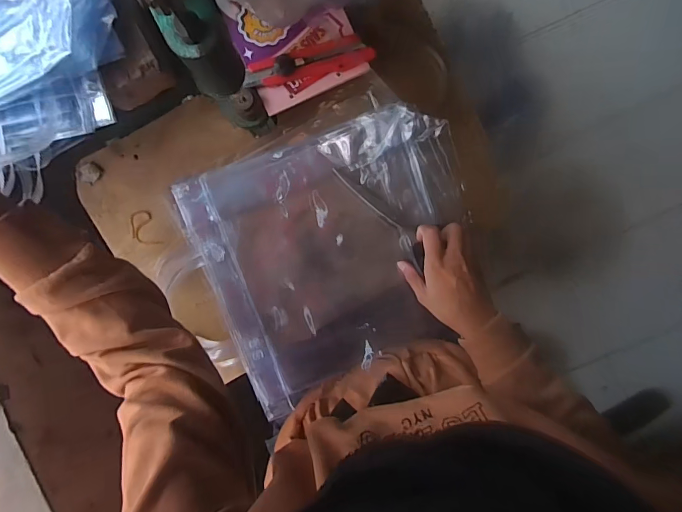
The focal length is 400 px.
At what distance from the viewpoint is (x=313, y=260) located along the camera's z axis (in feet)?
1.657

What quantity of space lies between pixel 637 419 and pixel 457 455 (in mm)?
1237

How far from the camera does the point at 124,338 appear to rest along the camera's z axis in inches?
13.45

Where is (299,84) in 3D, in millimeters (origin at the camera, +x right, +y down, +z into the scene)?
(-46, -190, 446)

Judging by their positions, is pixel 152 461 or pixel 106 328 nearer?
pixel 152 461

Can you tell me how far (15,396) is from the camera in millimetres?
417

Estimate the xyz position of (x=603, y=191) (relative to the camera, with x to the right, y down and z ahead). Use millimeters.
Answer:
(784, -192, 1198)

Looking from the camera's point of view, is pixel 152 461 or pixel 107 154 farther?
pixel 107 154

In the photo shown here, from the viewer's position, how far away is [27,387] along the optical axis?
43.9cm

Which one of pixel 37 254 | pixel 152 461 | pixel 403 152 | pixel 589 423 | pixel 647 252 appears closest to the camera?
pixel 152 461

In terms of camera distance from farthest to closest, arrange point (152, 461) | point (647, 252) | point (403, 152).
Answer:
1. point (647, 252)
2. point (403, 152)
3. point (152, 461)

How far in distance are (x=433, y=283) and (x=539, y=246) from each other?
1032mm

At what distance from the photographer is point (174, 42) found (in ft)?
0.928

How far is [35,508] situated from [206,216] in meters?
0.336

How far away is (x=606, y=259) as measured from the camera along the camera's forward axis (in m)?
1.214

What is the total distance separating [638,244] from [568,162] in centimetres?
30.9

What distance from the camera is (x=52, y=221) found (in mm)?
341

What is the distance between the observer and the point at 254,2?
356 millimetres

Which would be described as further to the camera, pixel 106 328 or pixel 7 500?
pixel 7 500

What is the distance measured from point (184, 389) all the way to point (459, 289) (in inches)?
11.23

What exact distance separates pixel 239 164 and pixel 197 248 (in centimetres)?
11.1

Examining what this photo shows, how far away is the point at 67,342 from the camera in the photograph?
33.5 cm

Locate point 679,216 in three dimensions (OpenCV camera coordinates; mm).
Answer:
(924, -107, 1098)
